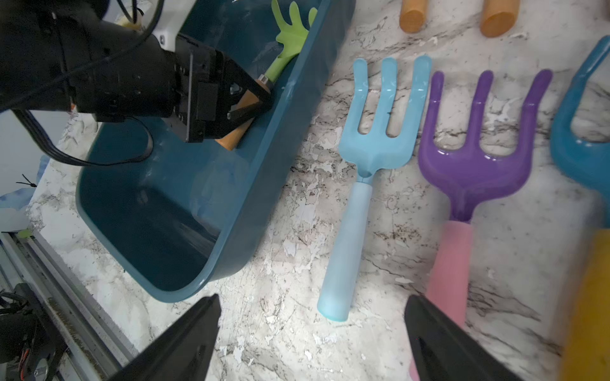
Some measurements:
| planar end effector move to the purple fork @ <475, 177> | 12.0 cm right, then 2.6 cm up |
| planar end effector move to the light blue fork @ <376, 151> | 6.0 cm right, then 3.1 cm up |
| remaining fingertip advance to the purple fork @ <475, 177> | 7.9 cm |
